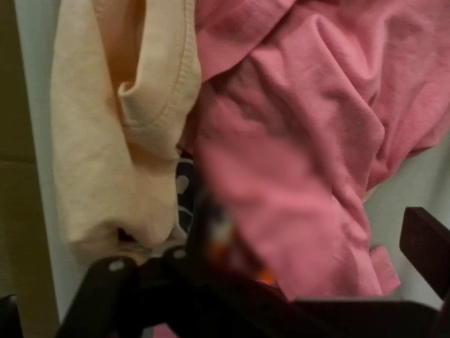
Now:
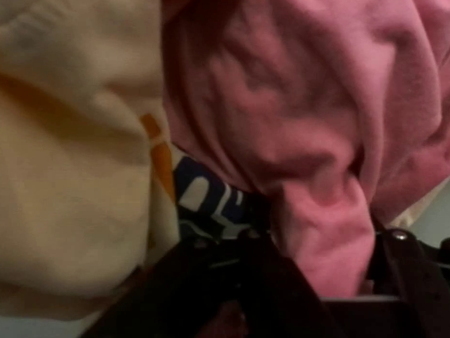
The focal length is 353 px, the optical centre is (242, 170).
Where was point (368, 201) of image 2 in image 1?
[327, 195]
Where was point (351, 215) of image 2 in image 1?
[314, 205]
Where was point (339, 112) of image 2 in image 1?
[305, 143]
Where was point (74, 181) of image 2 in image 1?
[155, 198]
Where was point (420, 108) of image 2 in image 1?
[355, 140]
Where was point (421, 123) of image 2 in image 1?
[356, 148]
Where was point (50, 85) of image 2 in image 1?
[146, 154]
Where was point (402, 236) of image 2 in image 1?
on the gripper
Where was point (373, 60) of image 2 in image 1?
[322, 116]
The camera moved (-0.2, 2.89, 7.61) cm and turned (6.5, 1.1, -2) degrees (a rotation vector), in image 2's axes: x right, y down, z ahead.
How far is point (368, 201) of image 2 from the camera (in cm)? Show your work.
Same point in image 1: (327, 195)
Lens distortion: small
Corrected for the turn = (327, 195) rotated by (-6.5, -1.1, 2) degrees = (319, 238)
Disparity in x = 319 - 368 = -49 px
Pixels from centre = 319 - 242 = 77 px
Depth = (focal length * move right - pixels from centre * move ahead) / disparity = (353 * (-0.2) - 77 * 7.61) / (-49) = (-70.6 - 585.97) / (-49) = -656.57 / (-49) = 13.4 cm
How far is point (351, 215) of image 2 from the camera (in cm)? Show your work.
Same point in image 1: (314, 205)
Lens distortion: small
Corrected for the turn = (314, 205) rotated by (-6.5, -1.1, 2) degrees = (306, 248)
Disparity in x = 306 - 351 = -45 px
Pixels from centre = 306 - 242 = 64 px
Depth = (focal length * move right - pixels from centre * move ahead) / disparity = (353 * (-0.2) - 64 * 7.61) / (-45) = (-70.6 - 487.04) / (-45) = -557.64 / (-45) = 12.4 cm
